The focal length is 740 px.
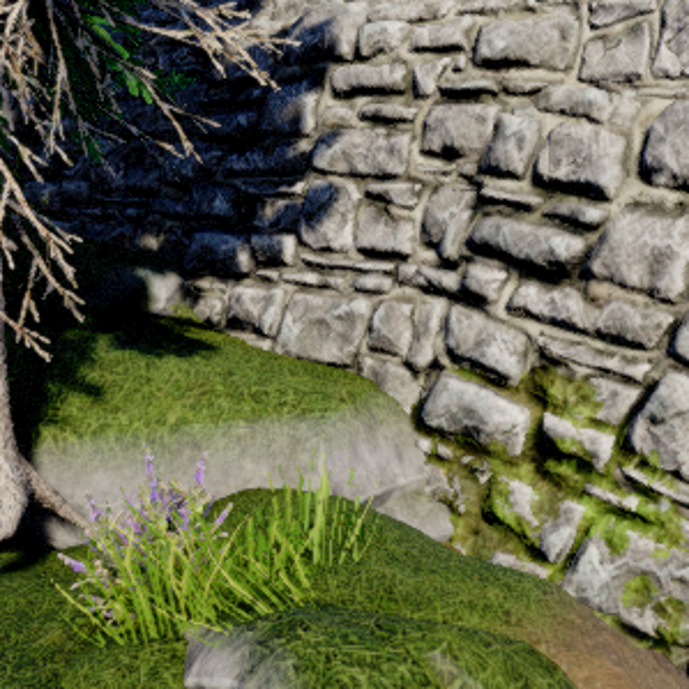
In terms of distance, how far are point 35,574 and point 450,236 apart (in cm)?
373

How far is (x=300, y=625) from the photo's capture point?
7.98 ft

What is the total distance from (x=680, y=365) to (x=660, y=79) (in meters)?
2.12

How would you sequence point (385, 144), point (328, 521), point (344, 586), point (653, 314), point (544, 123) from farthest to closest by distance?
point (385, 144), point (544, 123), point (653, 314), point (328, 521), point (344, 586)

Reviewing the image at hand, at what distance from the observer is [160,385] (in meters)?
5.68

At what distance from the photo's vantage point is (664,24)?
539cm

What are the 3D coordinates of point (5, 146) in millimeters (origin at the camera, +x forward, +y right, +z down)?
(6194, -2451, -1384)

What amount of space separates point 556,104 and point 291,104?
8.18 ft

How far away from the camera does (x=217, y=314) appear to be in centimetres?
744

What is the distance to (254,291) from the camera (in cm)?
715

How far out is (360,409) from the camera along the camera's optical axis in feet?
18.2

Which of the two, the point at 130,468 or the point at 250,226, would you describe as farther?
the point at 250,226

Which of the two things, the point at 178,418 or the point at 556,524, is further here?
the point at 178,418

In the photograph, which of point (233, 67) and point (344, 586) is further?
point (233, 67)

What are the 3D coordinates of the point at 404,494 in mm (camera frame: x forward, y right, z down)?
(5455, 467, 1151)

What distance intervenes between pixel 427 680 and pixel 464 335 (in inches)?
147

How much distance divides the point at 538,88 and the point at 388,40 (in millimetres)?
1440

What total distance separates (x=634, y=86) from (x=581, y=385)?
87.8 inches

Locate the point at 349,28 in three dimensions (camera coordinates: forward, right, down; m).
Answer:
(6.89, 0.10, -2.60)

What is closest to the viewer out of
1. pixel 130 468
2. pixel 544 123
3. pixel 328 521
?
pixel 328 521

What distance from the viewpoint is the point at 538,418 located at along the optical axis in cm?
524

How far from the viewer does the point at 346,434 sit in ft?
17.4

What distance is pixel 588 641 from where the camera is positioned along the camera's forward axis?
295 centimetres
